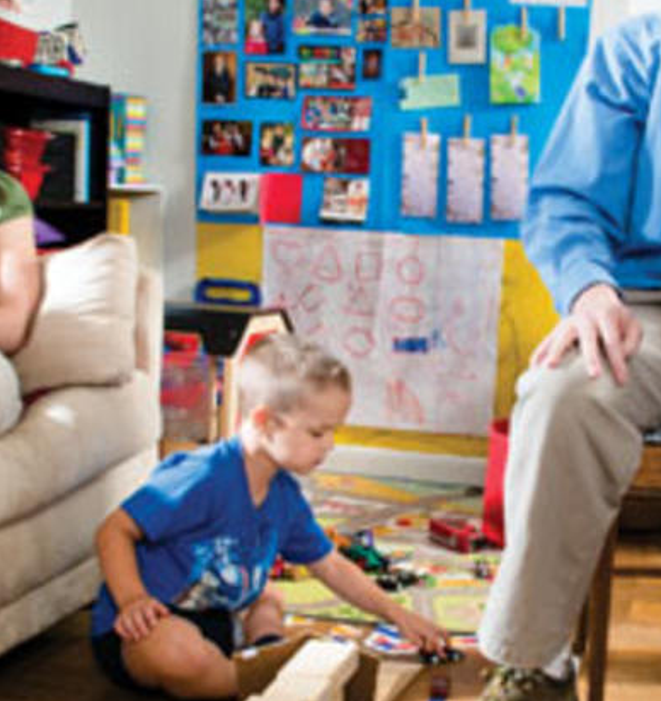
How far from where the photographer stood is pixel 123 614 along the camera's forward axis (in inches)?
72.1

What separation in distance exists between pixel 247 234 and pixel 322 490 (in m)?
0.88

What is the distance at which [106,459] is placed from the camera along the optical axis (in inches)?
88.9

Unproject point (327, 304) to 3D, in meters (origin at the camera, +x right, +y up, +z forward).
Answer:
(-0.01, 0.14, 3.93)

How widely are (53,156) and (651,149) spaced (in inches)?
77.3

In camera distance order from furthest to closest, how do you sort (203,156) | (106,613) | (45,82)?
1. (203,156)
2. (45,82)
3. (106,613)

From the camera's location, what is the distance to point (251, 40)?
3.92 metres

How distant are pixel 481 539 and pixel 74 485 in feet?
3.98

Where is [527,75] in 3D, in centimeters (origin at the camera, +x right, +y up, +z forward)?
(57, 79, 367)

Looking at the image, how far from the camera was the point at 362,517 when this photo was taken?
3.29m

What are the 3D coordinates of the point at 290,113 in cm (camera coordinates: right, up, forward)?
(-12, 72, 391)

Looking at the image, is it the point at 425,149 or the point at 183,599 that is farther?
the point at 425,149

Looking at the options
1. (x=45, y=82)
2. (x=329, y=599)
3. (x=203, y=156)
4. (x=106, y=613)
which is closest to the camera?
(x=106, y=613)

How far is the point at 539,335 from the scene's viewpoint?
375cm

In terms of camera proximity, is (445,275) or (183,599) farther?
(445,275)

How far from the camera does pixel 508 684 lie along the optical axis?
1750 millimetres

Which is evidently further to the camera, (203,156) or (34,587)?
(203,156)

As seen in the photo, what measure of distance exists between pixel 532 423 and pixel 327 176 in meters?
2.31

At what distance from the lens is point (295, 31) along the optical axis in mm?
3875

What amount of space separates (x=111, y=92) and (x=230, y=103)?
0.36m

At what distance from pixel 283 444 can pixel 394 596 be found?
2.62 feet

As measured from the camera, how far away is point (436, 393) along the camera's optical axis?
3.85 meters

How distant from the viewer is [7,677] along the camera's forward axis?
80.4 inches
